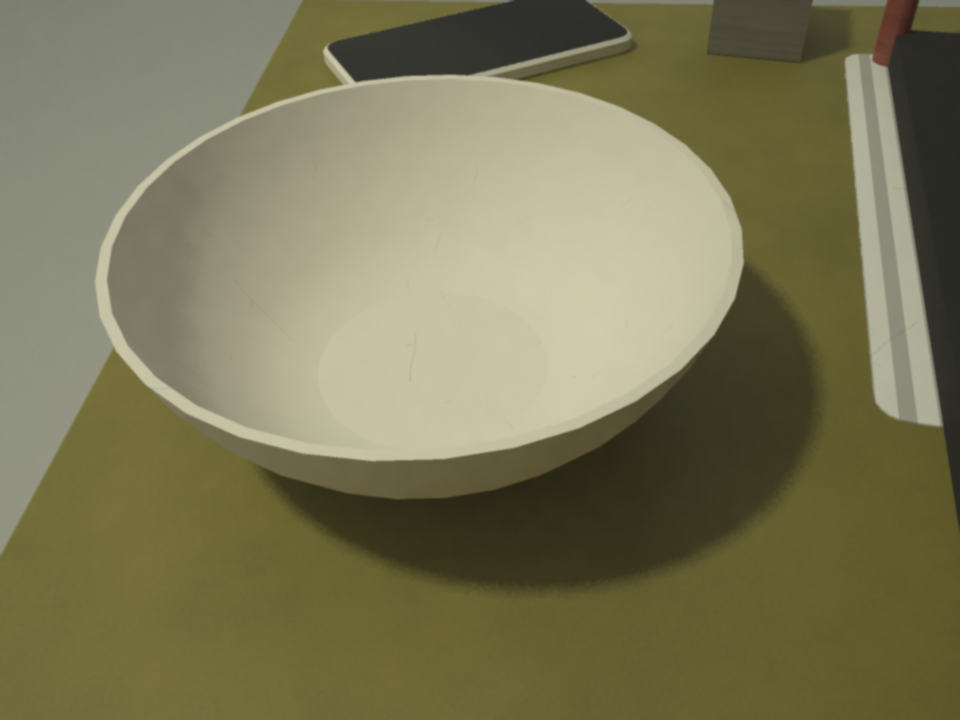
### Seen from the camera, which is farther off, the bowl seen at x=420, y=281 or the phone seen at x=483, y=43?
The phone is more distant.

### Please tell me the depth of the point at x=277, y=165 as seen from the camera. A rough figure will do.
Roughly 327 mm from the viewpoint.

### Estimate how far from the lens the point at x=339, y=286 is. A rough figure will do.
That's 333 mm.

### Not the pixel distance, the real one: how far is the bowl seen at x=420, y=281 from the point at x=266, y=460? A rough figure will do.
Close to 130 mm.

